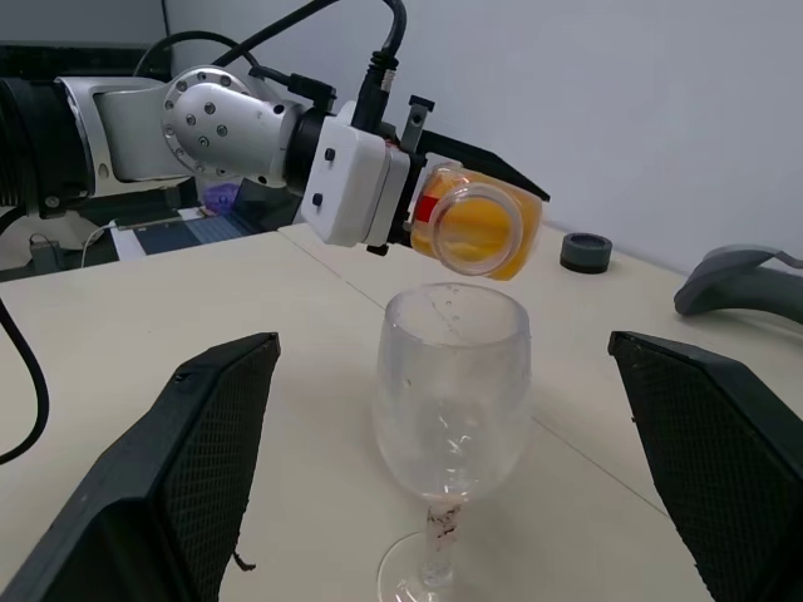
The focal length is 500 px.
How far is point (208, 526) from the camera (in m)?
0.068
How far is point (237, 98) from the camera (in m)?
0.256
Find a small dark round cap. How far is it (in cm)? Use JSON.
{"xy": [585, 253], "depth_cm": 64.3}
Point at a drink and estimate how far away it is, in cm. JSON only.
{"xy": [474, 231], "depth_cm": 22.0}
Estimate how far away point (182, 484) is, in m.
0.061
